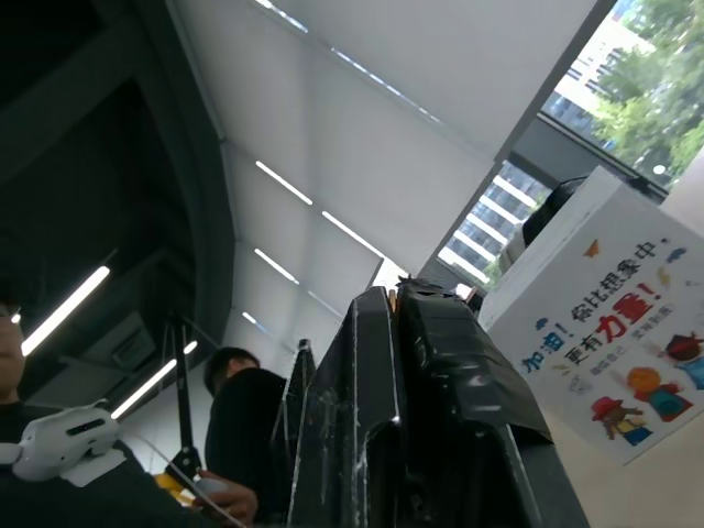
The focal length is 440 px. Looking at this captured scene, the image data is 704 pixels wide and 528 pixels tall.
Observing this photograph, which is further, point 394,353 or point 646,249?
point 646,249

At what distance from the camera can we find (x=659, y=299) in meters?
0.29

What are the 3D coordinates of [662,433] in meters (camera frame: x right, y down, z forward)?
(0.232, 0.126, 0.316)

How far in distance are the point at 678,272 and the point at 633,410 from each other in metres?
0.11

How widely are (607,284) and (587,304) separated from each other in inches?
0.79

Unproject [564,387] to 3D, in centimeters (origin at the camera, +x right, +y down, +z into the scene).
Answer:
(17.4, 10.0, 34.5)

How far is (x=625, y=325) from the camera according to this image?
30.7cm

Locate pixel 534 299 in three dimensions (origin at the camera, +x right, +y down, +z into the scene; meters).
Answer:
(0.144, 0.028, 0.333)

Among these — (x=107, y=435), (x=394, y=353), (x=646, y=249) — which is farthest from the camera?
(x=107, y=435)

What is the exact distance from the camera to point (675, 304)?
28.8 cm

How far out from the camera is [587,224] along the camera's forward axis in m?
0.30

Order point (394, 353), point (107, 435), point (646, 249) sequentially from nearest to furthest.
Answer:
point (394, 353), point (646, 249), point (107, 435)

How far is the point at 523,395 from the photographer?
6.2 cm

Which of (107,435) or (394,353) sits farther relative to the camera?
(107,435)

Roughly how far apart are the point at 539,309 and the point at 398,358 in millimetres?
302

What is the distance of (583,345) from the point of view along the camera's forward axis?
0.33 meters

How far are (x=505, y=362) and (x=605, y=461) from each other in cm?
35.7

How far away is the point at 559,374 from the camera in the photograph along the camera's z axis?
13.50 inches

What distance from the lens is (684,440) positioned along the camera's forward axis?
0.28 m

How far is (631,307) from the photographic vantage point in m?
0.30
